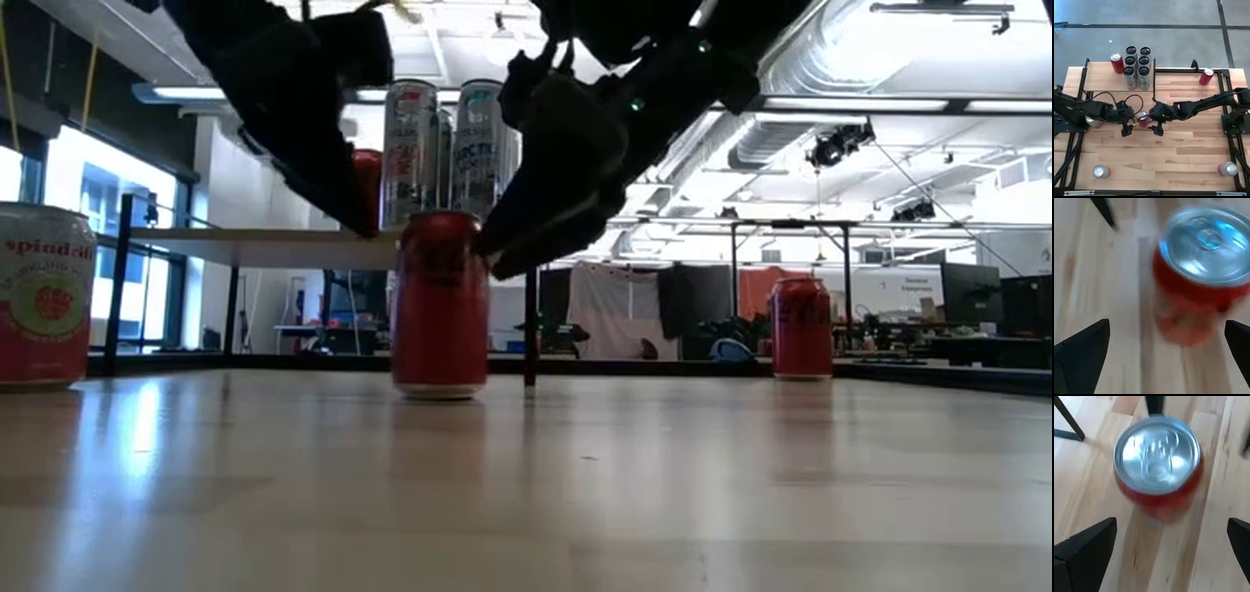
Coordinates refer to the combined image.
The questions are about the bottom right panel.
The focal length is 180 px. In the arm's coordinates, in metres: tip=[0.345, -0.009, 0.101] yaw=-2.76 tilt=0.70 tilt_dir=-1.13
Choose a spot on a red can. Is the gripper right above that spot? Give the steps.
Red can: pixel (1158, 467)
Spot straight below the gripper: (1171, 542)
Offset right in the image ≈ -0.009 m
Offset up in the image ≈ 0.035 m
Image right, in the arm's axes = (cos(yaw), sin(yaw)) = (cos(-2.76), sin(-2.76)) = (-0.928, -0.372)
Image up, in the arm's axes = (-sin(yaw), cos(yaw)) = (0.372, -0.928)
Move = offset right · image right + offset up · image up = -0.009 · (-0.928, -0.372) + 0.035 · (0.372, -0.928) = (0.021, -0.029) m
New position = tip + move = (0.345, -0.009) + (0.021, -0.029) = (0.366, -0.038) m
Distance to move = √(0.021² + (-0.029)²) = 0.036 m
Lined up (within 0.02 m)? 0.036 ≥ 0.02, so no
